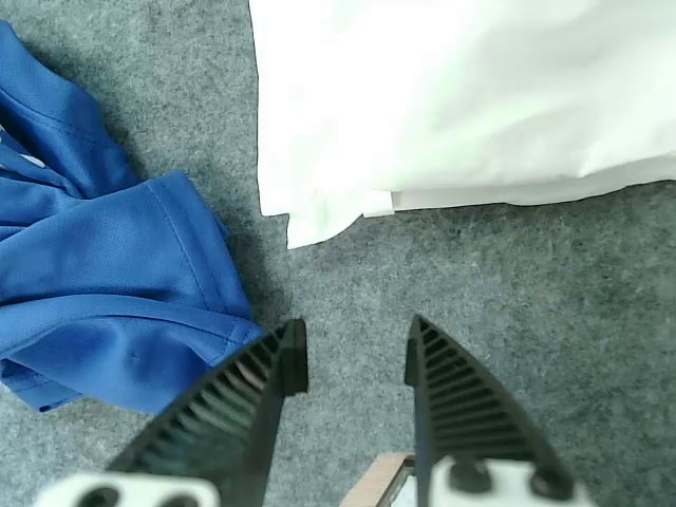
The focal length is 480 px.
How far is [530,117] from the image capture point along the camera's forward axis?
193 millimetres

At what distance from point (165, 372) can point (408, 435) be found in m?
0.11

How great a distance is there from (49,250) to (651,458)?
275 millimetres

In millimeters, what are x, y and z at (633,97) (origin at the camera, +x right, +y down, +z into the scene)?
(120, -64, 193)

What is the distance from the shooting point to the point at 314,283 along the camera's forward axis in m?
0.23

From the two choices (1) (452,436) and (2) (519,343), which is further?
(2) (519,343)

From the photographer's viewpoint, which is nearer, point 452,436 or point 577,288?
point 452,436

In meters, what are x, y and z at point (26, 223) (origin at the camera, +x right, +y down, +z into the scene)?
(-0.130, -0.014, 0.201)

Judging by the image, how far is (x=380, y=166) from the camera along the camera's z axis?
19.7 cm

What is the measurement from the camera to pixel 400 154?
0.20 meters

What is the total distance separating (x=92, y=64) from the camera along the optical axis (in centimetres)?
23.9

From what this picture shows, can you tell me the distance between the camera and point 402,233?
22.3cm

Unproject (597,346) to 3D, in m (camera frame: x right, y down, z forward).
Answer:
(0.117, 0.041, 0.214)

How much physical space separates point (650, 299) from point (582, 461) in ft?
0.26

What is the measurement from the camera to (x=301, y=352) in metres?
0.12

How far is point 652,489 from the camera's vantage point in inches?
8.51

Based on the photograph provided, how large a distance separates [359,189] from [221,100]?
8.6cm

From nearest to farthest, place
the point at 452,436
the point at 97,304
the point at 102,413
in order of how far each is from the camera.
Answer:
the point at 452,436, the point at 97,304, the point at 102,413

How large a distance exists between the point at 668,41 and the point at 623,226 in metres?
0.08

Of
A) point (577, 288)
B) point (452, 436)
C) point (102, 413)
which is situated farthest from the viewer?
point (102, 413)

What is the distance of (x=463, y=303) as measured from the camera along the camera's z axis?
22.1 cm

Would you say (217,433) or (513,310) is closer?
(217,433)

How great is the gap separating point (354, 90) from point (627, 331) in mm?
162
